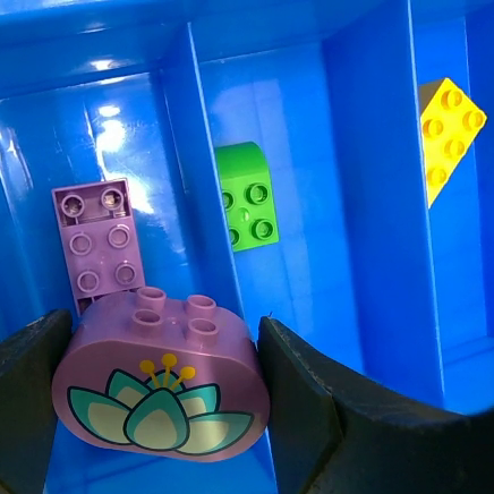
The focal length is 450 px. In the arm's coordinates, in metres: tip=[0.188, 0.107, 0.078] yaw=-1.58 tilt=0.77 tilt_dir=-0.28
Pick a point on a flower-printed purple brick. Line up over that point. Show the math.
Flower-printed purple brick: at (156, 380)
Going straight down, the gripper lands at: (163, 325)
Offset right in the picture ≈ -0.009 m
Offset up in the picture ≈ -0.005 m
Picture right, in the arm's axes = (cos(yaw), sin(yaw)) = (cos(-1.58), sin(-1.58)) = (-0.009, -1.000)
Picture up, in the arm's axes = (-sin(yaw), cos(yaw)) = (1.000, -0.009)
Move = offset right * picture right + offset up * picture up = -0.009 * (-0.009, -1.000) + (-0.005) * (1.000, -0.009) = (-0.005, 0.009) m
Goal = tip + move = (0.188, 0.107) + (-0.005, 0.009) = (0.183, 0.116) m
Length of the move = sqrt((-0.005)^2 + 0.009^2) = 0.010 m
Already lined up (within 0.02 m)? 0.010 < 0.02, so yes
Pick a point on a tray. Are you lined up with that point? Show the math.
Tray: at (373, 170)
Going straight down, the gripper lands at: (163, 325)
Offset right in the picture ≈ 0.102 m
Offset up in the picture ≈ 0.057 m
Picture right, in the arm's axes = (cos(yaw), sin(yaw)) = (cos(-1.58), sin(-1.58)) = (-0.009, -1.000)
Picture up, in the arm's axes = (-sin(yaw), cos(yaw)) = (1.000, -0.009)
Move = offset right * picture right + offset up * picture up = 0.102 * (-0.009, -1.000) + 0.057 * (1.000, -0.009) = (0.056, -0.103) m
Goal = tip + move = (0.188, 0.107) + (0.056, -0.103) = (0.244, 0.004) m
Length of the move = sqrt(0.056^2 + (-0.103)^2) = 0.117 m
Lined up (within 0.02 m)? 0.117 >= 0.02, so no
